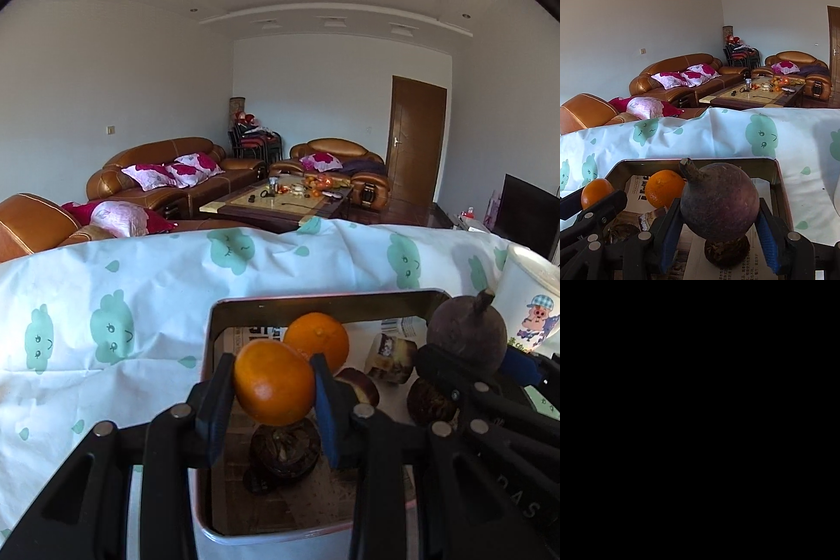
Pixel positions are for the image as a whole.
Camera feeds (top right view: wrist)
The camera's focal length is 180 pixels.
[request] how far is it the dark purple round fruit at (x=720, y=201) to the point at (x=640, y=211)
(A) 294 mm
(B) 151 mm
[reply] B
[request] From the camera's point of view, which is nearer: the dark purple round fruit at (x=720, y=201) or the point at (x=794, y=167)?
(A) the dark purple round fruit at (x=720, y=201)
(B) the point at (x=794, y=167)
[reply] A
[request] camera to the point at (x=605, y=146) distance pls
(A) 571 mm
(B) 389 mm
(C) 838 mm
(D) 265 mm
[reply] D
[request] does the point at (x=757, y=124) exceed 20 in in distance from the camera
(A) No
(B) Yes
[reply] A
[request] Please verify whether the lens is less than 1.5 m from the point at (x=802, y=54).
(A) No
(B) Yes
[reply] A
